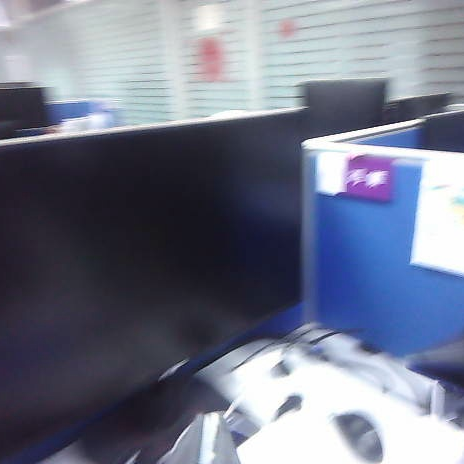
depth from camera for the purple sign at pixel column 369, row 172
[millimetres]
878 millimetres
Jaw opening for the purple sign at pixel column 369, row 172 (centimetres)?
9.2 centimetres
